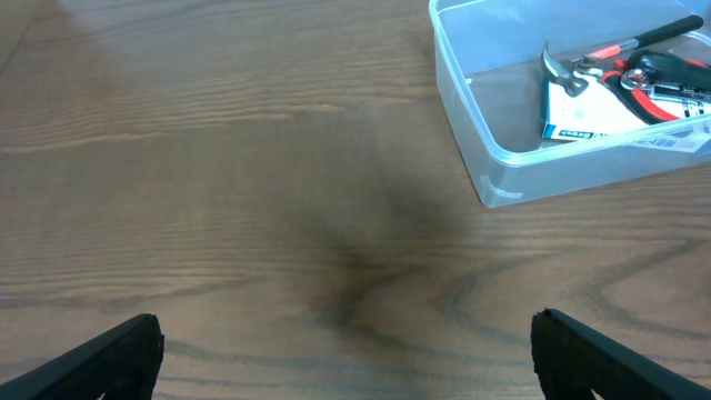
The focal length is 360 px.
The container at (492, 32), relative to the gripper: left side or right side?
right
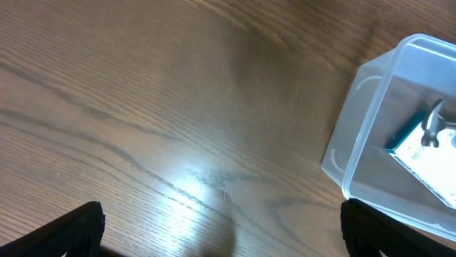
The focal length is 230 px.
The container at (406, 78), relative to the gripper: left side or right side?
right
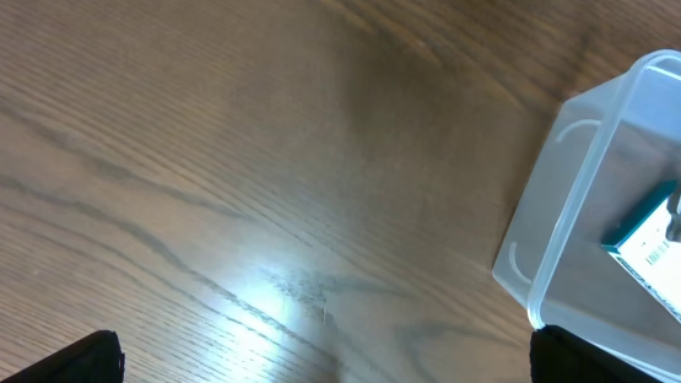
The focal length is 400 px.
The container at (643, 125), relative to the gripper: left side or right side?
right
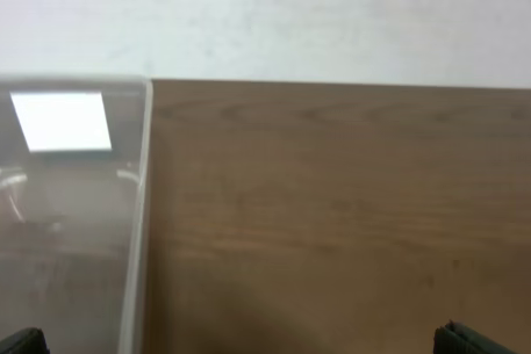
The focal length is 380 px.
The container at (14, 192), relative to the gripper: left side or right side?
left
